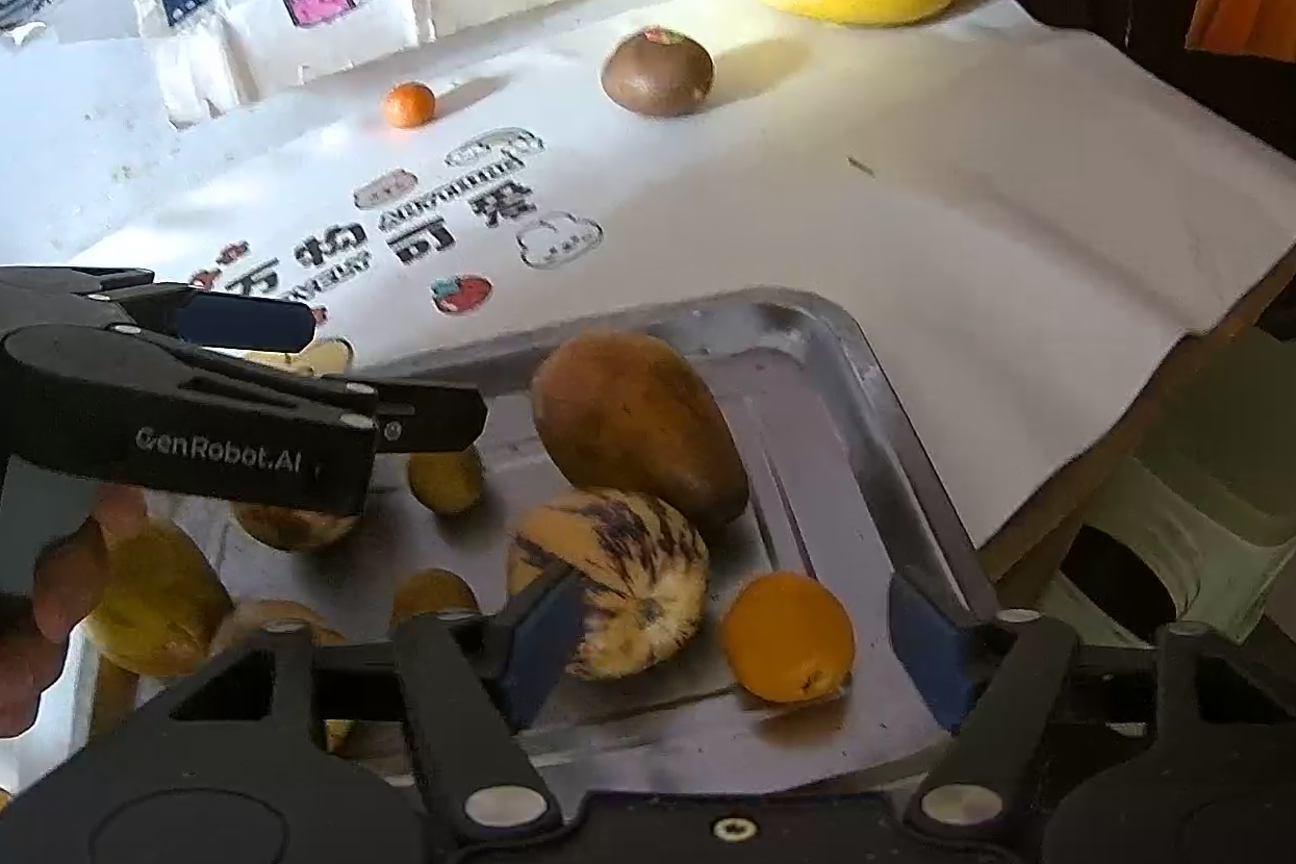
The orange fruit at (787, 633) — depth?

About 18.3 cm

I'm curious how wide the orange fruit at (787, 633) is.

About 3.4 cm

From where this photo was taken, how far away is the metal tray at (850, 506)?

About 24.2 cm

